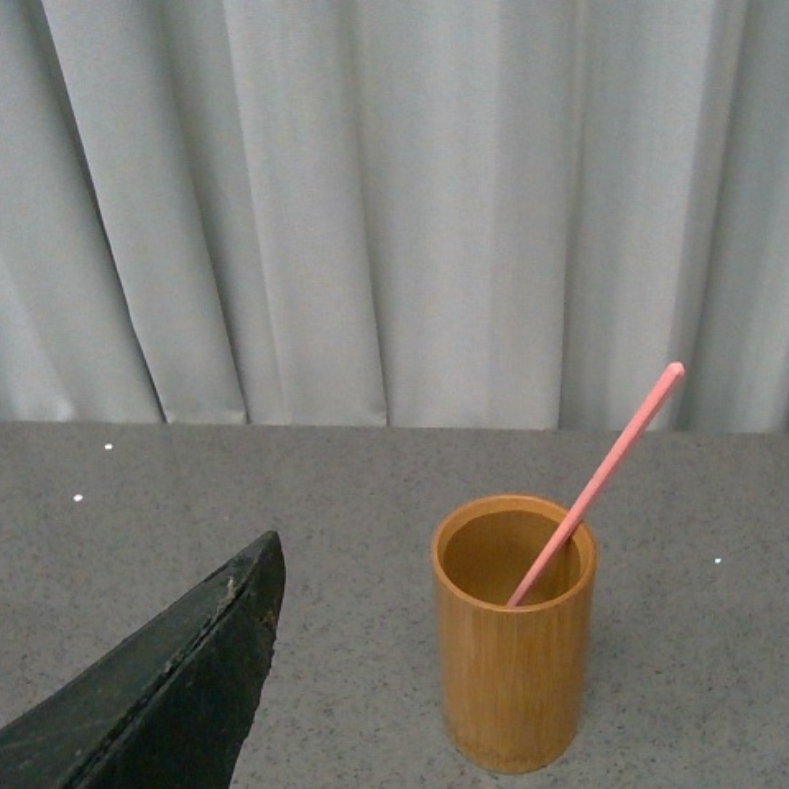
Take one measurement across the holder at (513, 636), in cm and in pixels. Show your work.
Actual size ~ 7.3 cm
Edge pixels: (439, 634), (589, 634)
Apparent size = 589 - 439 = 150 px
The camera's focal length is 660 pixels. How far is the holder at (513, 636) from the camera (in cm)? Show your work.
Depth = focal length * actual size / apparent size = 660 * 7.3 / 150 = 32.1 cm
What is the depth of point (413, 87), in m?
0.513
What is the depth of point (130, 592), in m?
0.462
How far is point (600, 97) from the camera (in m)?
0.532
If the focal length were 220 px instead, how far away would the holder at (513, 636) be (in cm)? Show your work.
Depth = focal length * actual size / apparent size = 220 * 7.3 / 150 = 10.7 cm
